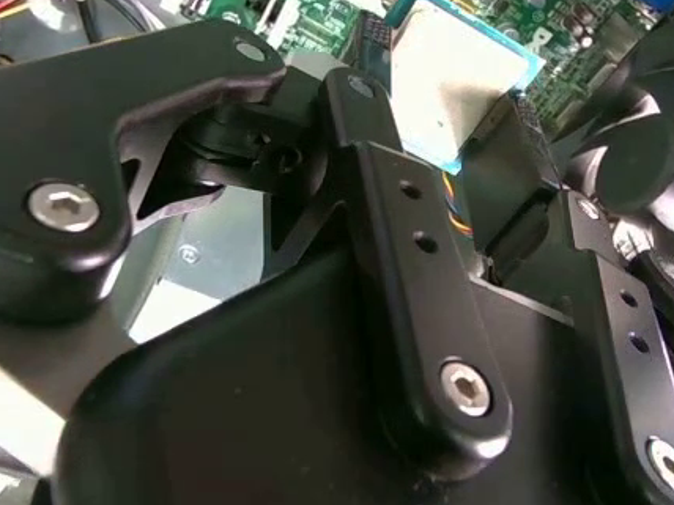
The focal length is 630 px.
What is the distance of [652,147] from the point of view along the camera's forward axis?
0.19 meters

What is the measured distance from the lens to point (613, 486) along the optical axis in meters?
0.07

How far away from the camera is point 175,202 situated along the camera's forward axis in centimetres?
10.5

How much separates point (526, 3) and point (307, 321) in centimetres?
23.3

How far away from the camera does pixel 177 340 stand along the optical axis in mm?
67

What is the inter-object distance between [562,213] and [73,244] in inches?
3.57

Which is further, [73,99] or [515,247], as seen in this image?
[515,247]

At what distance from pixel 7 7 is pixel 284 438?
0.774ft

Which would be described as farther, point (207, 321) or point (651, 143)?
point (651, 143)

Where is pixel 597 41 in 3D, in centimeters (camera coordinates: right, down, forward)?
(11.8, -9.6, 26.7)

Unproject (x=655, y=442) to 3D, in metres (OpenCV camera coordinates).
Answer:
(0.039, 0.023, 0.074)

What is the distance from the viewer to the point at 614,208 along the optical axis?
0.661 ft

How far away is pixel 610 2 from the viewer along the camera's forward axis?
25.5 centimetres

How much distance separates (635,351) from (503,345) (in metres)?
0.02

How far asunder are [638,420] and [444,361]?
28 millimetres

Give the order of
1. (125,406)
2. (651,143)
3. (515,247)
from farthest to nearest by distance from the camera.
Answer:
(651,143) → (515,247) → (125,406)

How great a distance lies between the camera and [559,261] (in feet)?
0.36

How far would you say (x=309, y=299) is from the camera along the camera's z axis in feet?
0.25

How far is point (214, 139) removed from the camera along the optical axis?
4.28 inches

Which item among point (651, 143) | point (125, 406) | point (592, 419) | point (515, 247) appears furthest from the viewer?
point (651, 143)

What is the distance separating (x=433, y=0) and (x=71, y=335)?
107 mm

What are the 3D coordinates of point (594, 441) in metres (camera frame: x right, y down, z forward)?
(0.032, 0.024, 0.077)

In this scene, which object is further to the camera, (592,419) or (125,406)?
(592,419)
